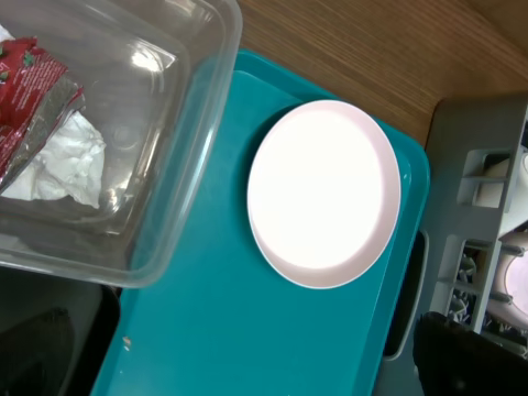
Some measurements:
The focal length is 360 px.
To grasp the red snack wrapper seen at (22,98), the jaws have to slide left.
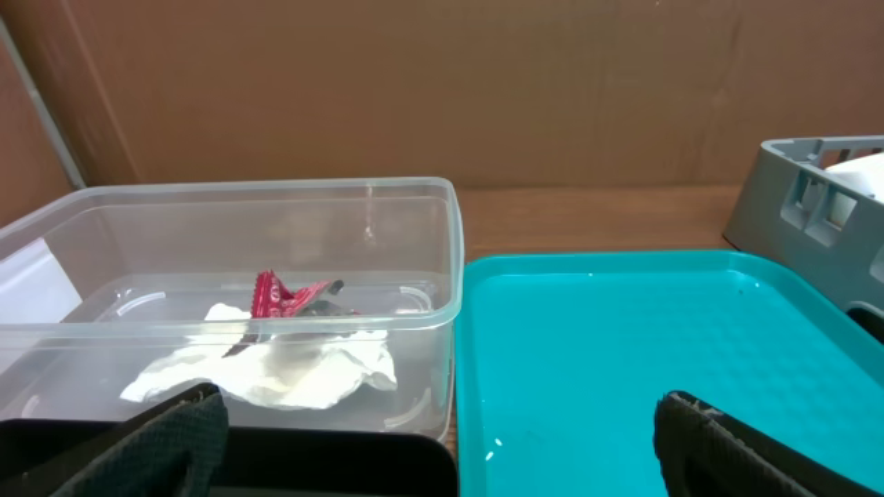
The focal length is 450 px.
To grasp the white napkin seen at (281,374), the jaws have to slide left.
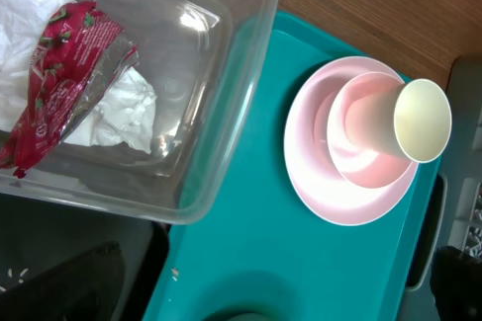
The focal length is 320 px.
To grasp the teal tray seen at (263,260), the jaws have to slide left.
